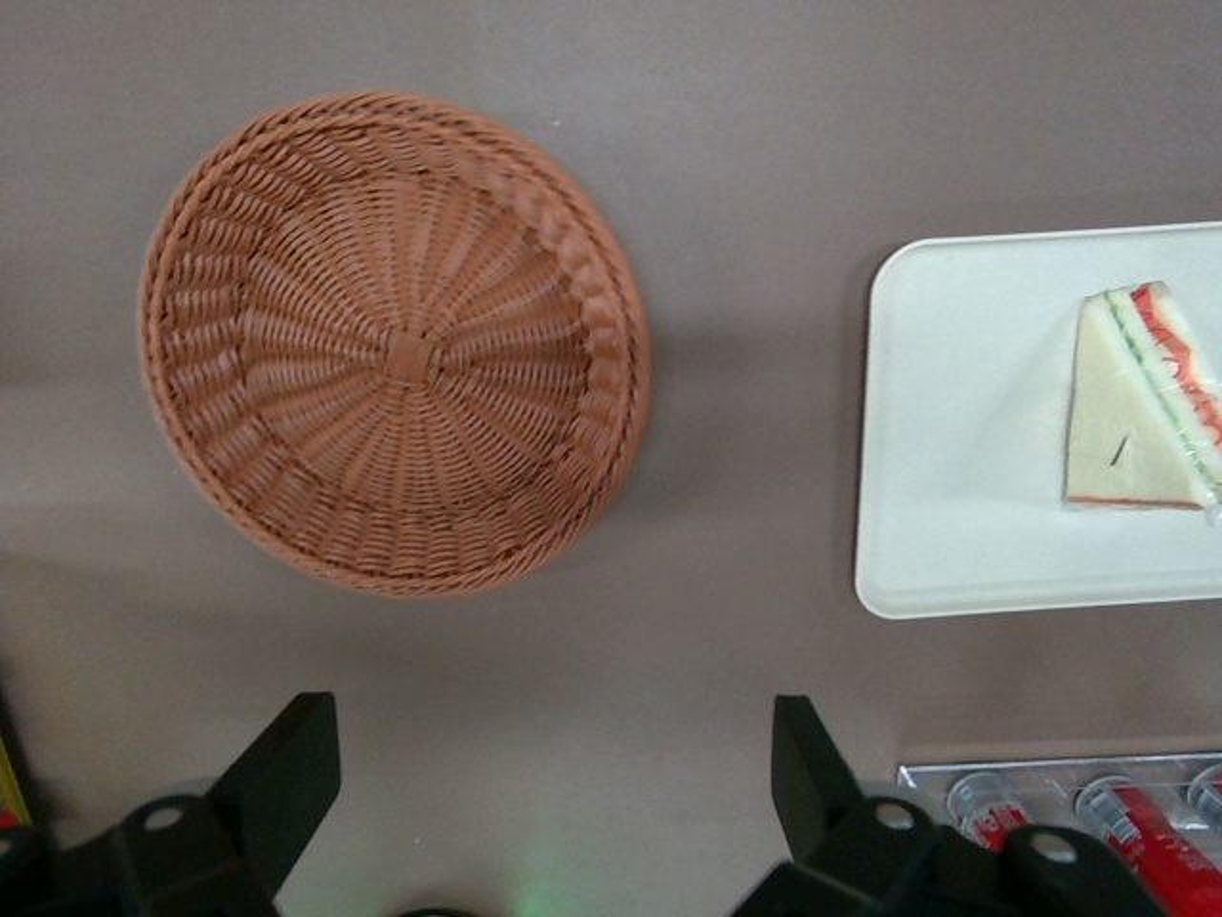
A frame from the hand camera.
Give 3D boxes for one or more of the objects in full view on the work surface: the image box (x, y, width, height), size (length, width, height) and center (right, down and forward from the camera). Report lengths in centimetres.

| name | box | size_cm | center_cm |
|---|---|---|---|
| brown wicker basket | [139, 94, 510, 502] | [28.2, 28.0, 5.8] | [-12.4, -5.9, 45.2] |

